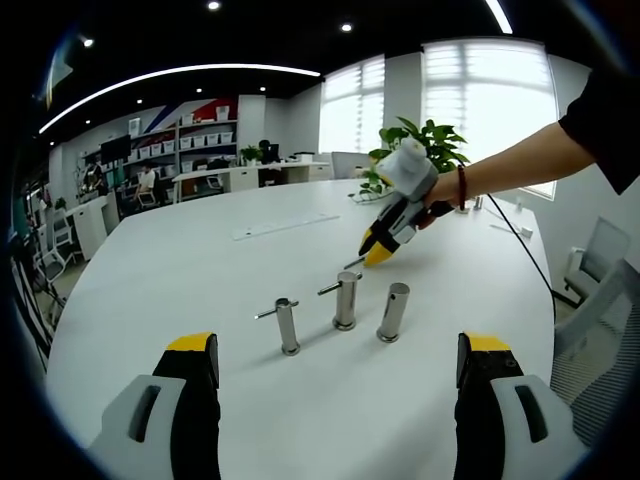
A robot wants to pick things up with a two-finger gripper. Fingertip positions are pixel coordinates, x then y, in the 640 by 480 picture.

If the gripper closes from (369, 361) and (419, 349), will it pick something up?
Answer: No

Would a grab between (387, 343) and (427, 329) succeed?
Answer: No

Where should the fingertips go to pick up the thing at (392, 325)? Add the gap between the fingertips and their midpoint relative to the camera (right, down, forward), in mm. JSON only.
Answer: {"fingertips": [[374, 308], [413, 317]], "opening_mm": 41, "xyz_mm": [60, 69, 197]}

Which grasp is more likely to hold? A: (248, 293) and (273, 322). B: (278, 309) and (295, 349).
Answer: B

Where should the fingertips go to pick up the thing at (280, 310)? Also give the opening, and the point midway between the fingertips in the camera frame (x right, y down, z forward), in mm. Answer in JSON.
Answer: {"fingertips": [[265, 320], [305, 337]], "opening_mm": 43, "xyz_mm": [-43, 76, 176]}

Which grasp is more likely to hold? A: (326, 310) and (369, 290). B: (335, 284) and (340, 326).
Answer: B

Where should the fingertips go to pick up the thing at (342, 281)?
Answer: [[312, 320], [362, 289]]

